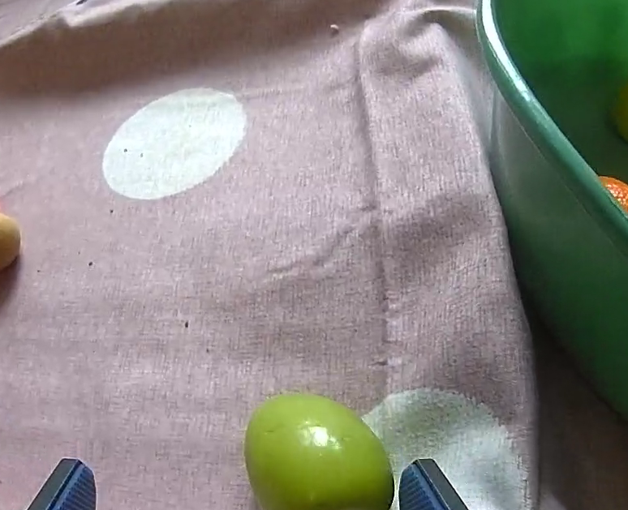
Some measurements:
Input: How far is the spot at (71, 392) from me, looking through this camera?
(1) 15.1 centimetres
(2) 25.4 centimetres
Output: (1) 15.1 centimetres
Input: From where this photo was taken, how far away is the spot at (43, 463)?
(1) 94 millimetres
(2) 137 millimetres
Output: (2) 137 millimetres
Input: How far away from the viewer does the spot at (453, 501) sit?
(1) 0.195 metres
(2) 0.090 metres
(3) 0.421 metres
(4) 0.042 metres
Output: (2) 0.090 metres
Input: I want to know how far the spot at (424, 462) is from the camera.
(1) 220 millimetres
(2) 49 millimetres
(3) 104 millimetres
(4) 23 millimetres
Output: (3) 104 millimetres
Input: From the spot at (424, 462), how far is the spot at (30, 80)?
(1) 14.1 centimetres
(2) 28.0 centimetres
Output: (2) 28.0 centimetres
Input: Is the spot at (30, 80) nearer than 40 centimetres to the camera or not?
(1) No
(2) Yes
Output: (2) Yes
